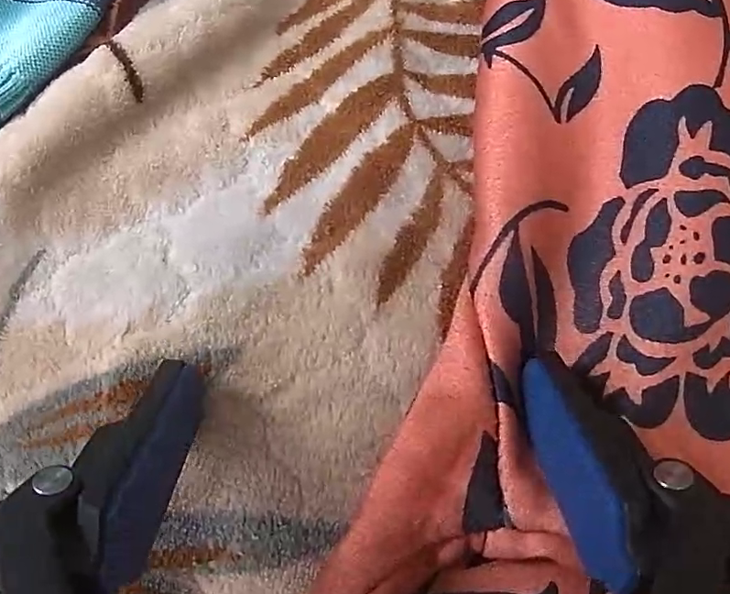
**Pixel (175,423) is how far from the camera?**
Pixel (175,423) sits about 104 millimeters away.

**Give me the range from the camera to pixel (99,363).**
Somewhere near 127 millimeters.

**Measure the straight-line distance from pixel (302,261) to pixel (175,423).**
Roughly 51 millimeters in a straight line.

